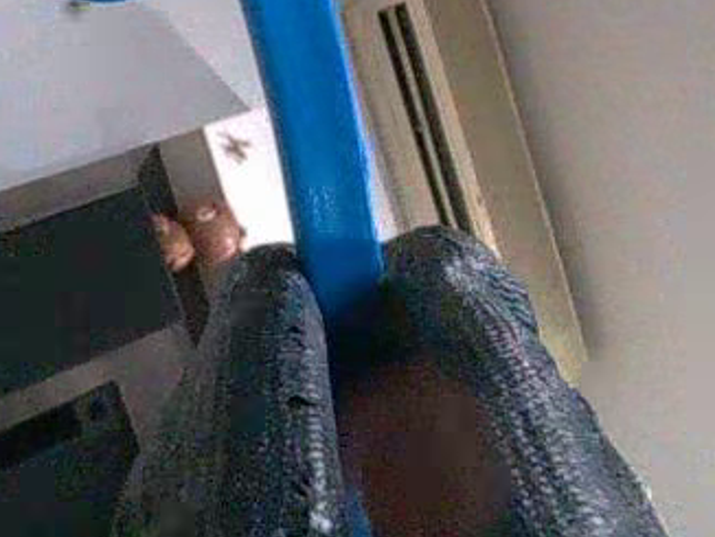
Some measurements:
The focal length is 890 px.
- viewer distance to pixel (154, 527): 6.6 cm.
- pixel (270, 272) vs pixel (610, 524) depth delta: 2.6 cm.
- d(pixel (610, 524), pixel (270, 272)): 4.0 cm.
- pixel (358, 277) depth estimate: 8.7 cm.
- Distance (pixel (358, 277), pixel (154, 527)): 3.2 cm.
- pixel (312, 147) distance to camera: 8.3 cm.
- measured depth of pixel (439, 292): 8.1 cm.
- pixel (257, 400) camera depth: 6.9 cm.
